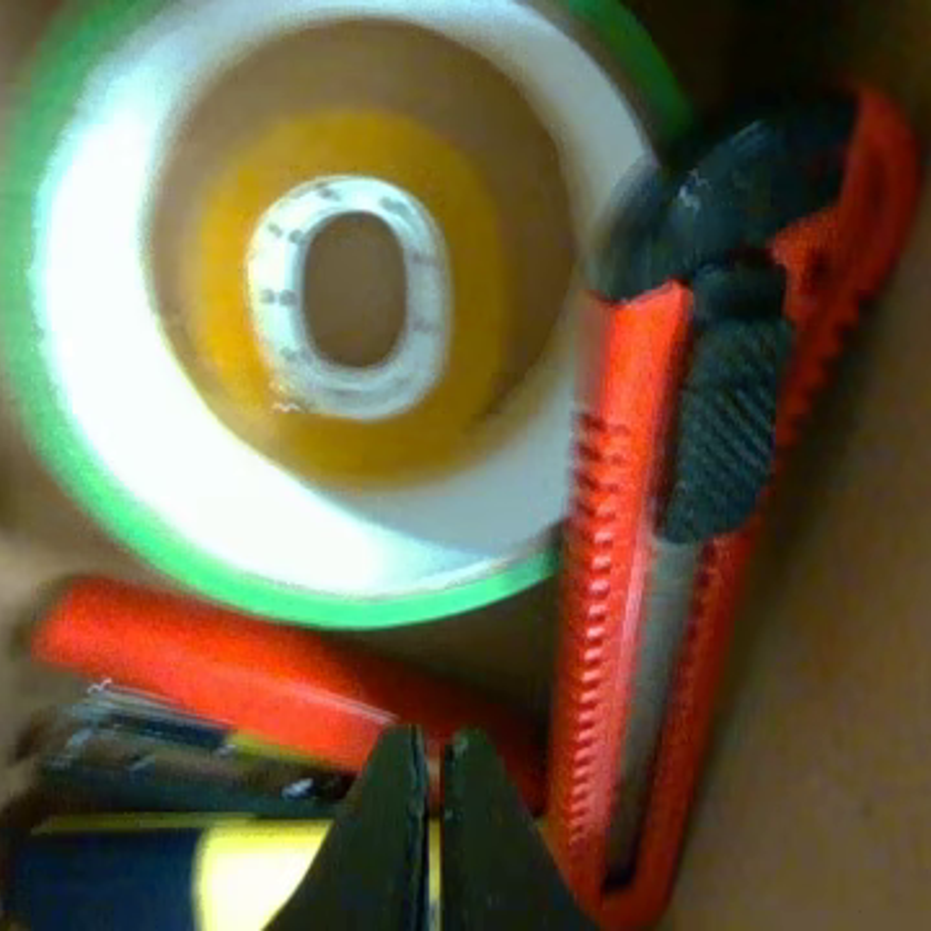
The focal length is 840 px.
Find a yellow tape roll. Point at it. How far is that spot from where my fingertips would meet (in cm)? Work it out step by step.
Where the fingertips would meet: at (438, 764), depth ~ 9.5 cm
Yellow tape roll: at (384, 146), depth ~ 12.9 cm
Forward = object depth - fingertip depth = 12.9 - 9.5 = 3.4 cm
Right of the fingertips ~ -0.9 cm
Down from the fingertips ~ -8.3 cm
Total distance = sqrt(forward**2 + right**2 + down**2) = sqrt(3.4**2 + (-0.9)**2 + (-8.3)**2) = 9.0 cm
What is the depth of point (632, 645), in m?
0.119
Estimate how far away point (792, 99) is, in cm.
8.8
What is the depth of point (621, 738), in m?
0.131
